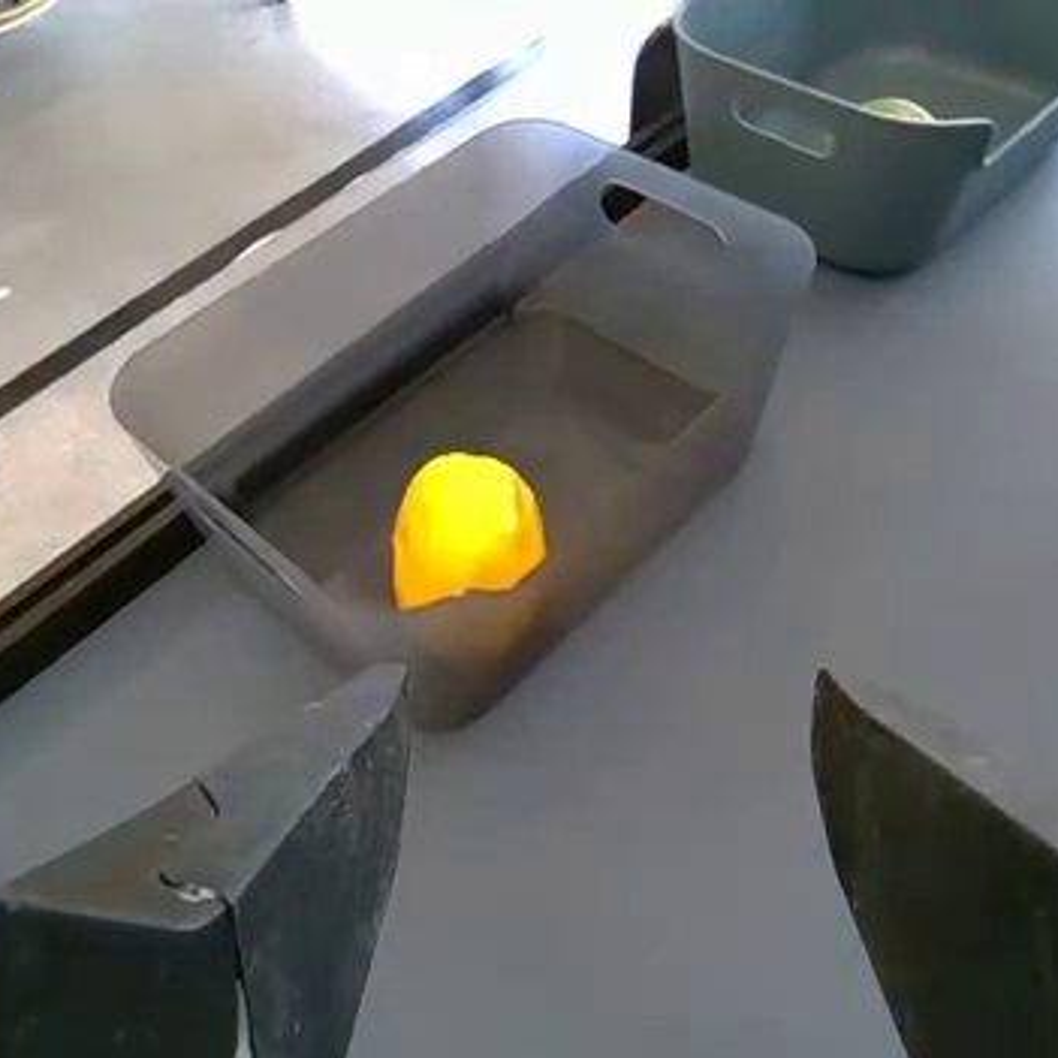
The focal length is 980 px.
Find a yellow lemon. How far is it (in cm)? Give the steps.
Location: (468, 541)
Endpoints: (396, 530), (544, 530)
Span in the image = 544 - 396 = 148 px
Actual span ~ 4.5 cm
Distance from the camera = focal length * actual span / span in the image = 980 * 4.5 / 148 = 29.8 cm
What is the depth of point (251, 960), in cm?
6.1
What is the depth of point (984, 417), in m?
0.36
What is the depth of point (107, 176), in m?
2.01
